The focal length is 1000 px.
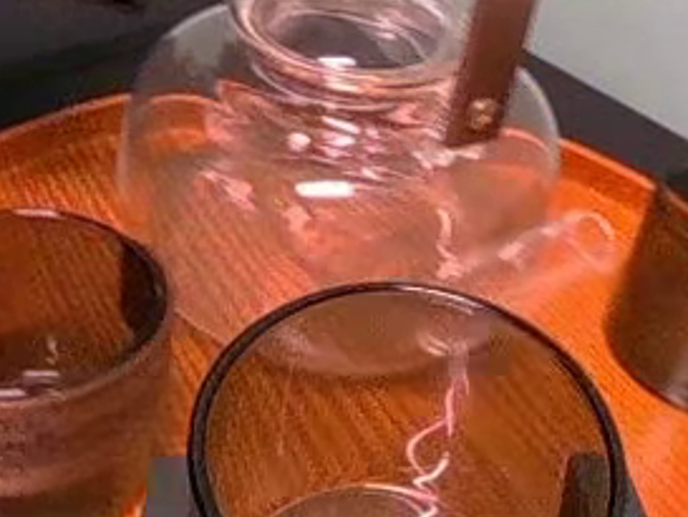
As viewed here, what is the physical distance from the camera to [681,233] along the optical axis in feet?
0.977

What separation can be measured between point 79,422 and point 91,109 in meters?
0.198

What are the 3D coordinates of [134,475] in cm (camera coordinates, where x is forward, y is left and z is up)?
(24.5, 5.1, -5.2)

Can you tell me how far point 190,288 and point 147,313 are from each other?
45mm

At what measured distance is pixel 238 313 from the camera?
0.955 ft

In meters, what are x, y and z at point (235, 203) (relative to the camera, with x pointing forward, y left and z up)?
(0.279, 0.030, 0.016)

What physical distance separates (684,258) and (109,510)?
0.586 feet

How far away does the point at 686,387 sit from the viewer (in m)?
0.314

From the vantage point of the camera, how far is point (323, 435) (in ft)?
0.636

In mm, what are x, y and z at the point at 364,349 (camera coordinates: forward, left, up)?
(188, -4, -17)

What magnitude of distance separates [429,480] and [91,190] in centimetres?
21.4

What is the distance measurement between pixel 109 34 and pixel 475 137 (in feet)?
0.882

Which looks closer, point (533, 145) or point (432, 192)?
point (432, 192)

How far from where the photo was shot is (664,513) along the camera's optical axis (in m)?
0.285

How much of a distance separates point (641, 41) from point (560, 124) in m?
0.064

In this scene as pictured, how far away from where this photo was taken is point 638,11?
18.79 inches

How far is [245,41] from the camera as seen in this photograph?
0.285 m

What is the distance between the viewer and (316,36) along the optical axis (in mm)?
282

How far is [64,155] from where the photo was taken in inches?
14.99

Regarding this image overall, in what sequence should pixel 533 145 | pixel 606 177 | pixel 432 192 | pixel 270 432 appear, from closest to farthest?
1. pixel 270 432
2. pixel 432 192
3. pixel 533 145
4. pixel 606 177

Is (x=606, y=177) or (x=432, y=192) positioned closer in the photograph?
(x=432, y=192)

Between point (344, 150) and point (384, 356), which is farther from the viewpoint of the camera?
point (344, 150)

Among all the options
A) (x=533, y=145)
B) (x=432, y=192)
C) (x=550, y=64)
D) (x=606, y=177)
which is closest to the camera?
(x=432, y=192)
